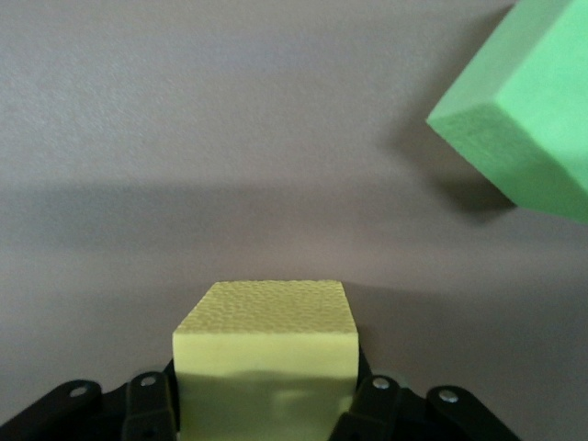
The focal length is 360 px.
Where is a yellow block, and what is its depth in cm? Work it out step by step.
Position in the image: (266, 351)
Opposite edges: (175, 361), (357, 361)
Span in pixels = 357 − 175 = 182 px
True span ≈ 5.6 cm
Distance from the camera = focal length × true span / span in pixels = 360 × 5.6 / 182 = 11.1 cm
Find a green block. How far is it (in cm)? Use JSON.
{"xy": [513, 114], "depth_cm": 9.5}
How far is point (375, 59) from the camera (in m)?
0.147
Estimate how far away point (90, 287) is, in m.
0.171
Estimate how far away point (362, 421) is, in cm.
9.0
